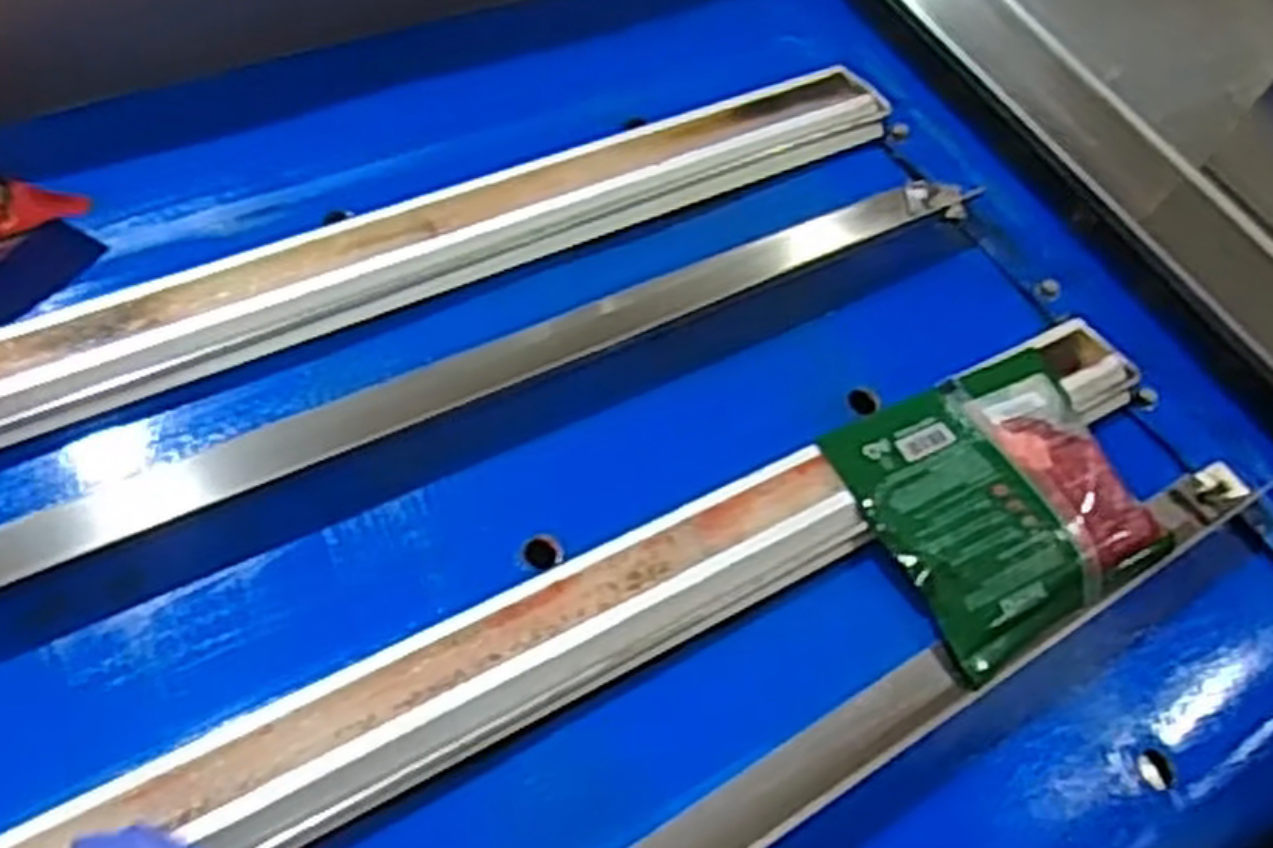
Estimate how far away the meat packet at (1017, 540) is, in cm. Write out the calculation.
Endpoints: (923, 392), (1064, 623)
Physical span ≈ 13.8 cm
Span in the image = sqrt((1064 - 923)^2 + (623 - 392)^2) = 271 px
Focal length ≈ 1150 px
Depth = focal length * physical span / span in the image = 1150 * 13.8 / 271 = 58.6 cm
